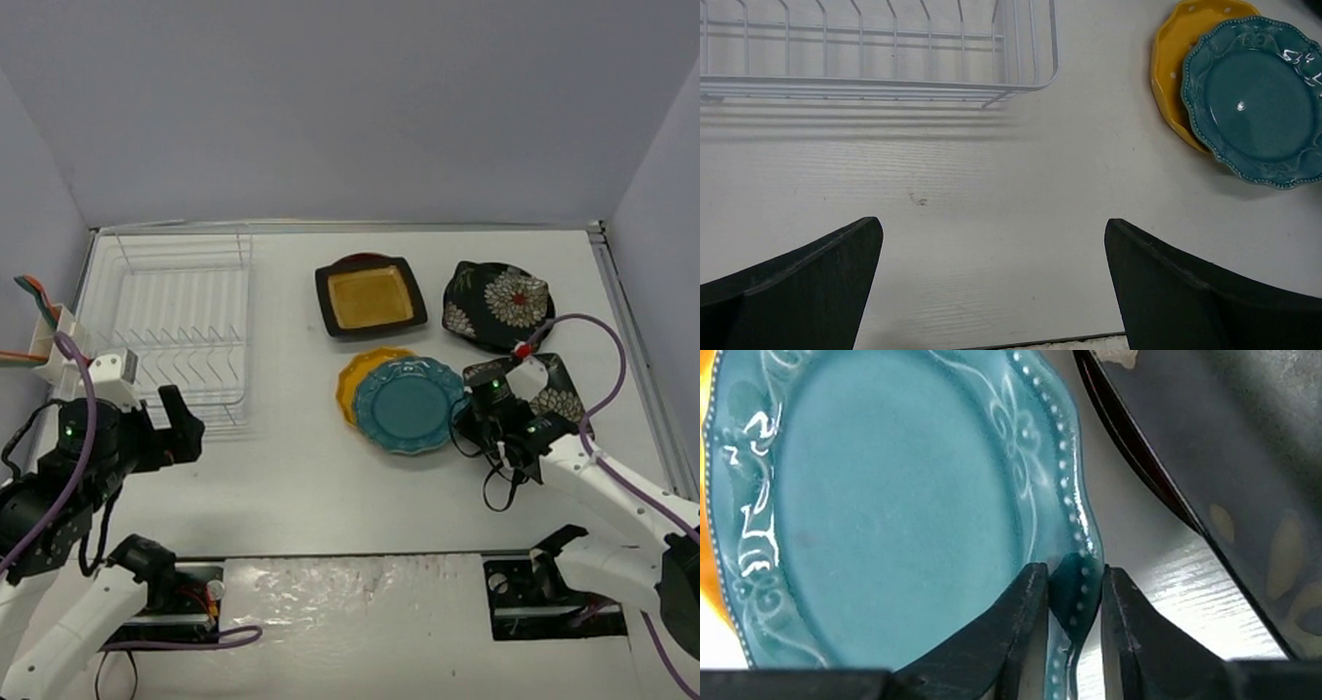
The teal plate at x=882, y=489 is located 8.8 cm from the end effector's fingertips.
